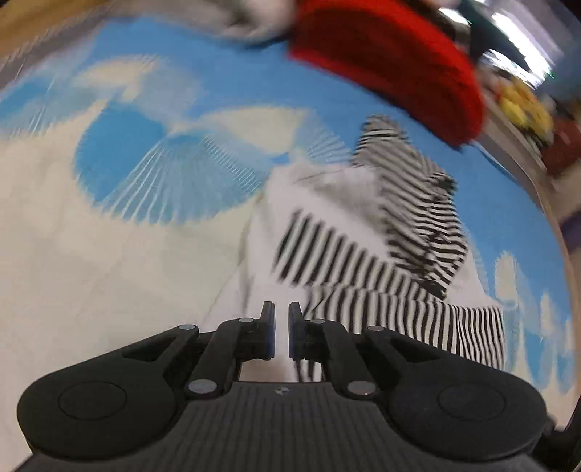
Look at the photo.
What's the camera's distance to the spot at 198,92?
36.7 centimeters.
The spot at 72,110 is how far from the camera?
27.2 centimeters.
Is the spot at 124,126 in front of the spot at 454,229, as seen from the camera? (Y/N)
Y.
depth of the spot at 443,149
60.1 centimeters.
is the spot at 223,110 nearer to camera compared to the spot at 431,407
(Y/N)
N.
